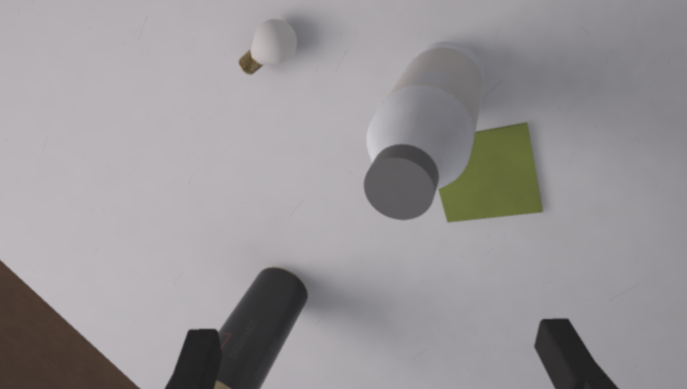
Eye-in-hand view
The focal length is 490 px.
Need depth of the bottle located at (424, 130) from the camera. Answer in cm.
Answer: 21.3 cm
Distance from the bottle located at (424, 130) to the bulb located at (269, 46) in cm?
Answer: 14.6 cm
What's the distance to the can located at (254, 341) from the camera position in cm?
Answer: 38.1 cm
